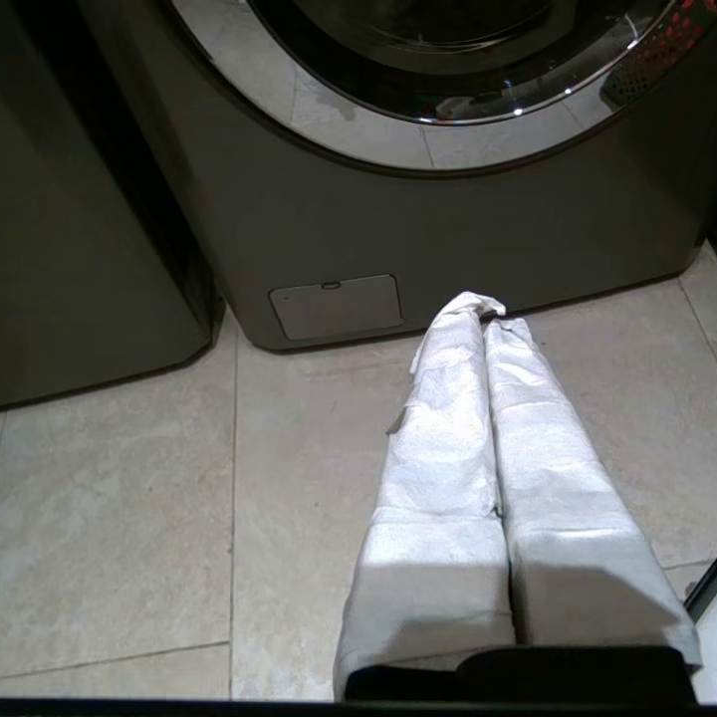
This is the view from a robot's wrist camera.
Query: Distance of the small access panel from the lens (centimetres)? Roughly is fine. Answer in JSON.
Result: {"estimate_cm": 85}
Query: How long is the small access panel in reality (centimetres)? Roughly is fine. Answer in JSON.
Result: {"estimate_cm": 16}
